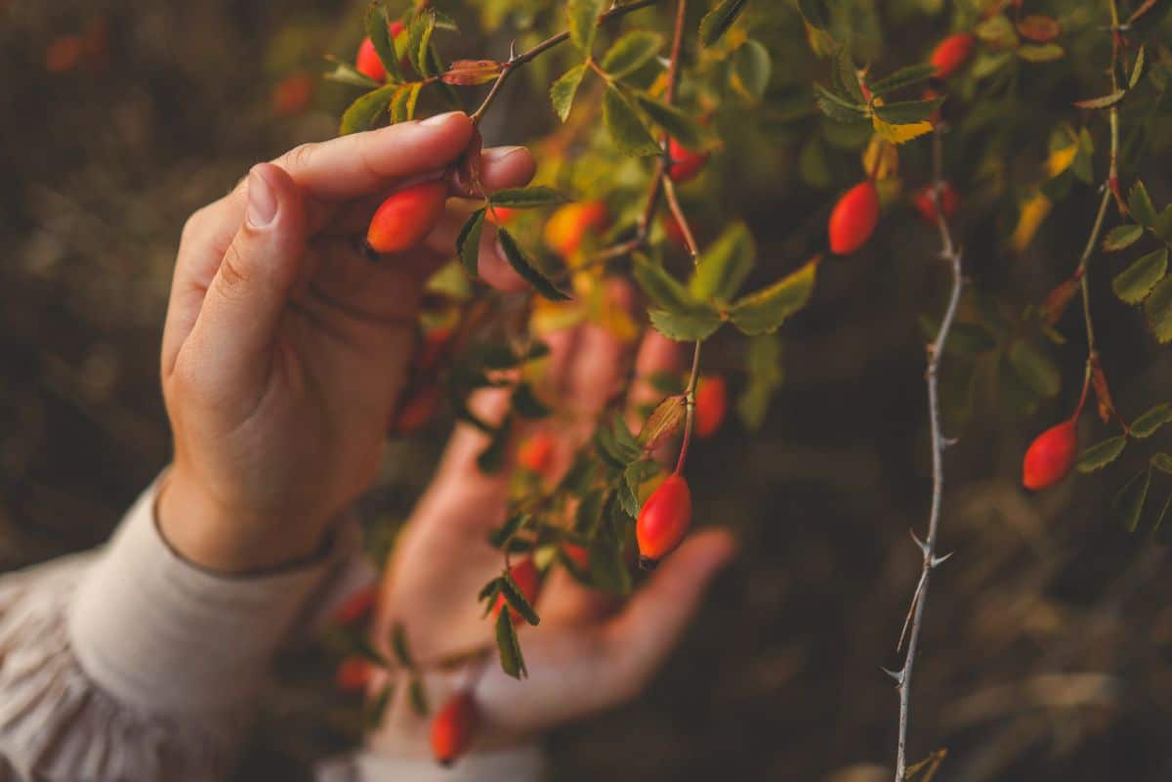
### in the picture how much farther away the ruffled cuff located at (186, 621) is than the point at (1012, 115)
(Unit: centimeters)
about 9.8 centimeters

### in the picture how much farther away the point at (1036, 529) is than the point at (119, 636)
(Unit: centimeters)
about 14.3 centimeters

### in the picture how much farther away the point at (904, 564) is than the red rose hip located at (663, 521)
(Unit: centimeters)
about 36.6 centimeters

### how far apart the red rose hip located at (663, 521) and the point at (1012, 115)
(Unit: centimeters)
about 16.2 centimeters

